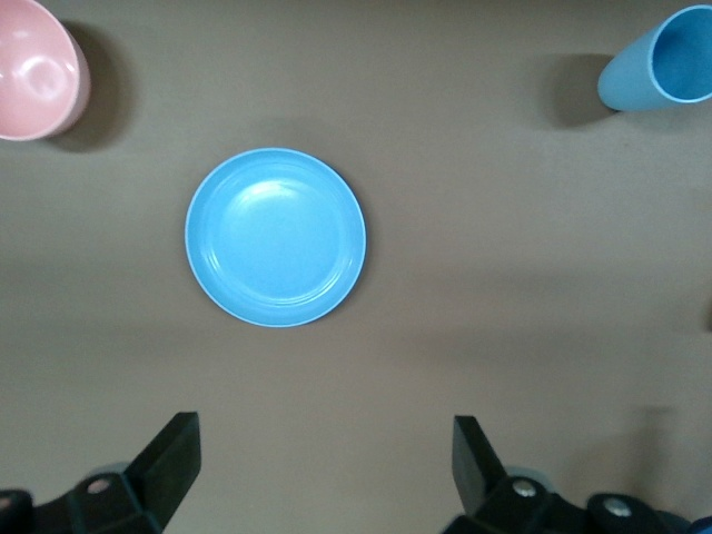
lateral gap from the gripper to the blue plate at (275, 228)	left 81 mm
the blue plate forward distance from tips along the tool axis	337 mm
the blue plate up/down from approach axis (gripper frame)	up 67 mm
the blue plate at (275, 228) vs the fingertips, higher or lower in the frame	higher
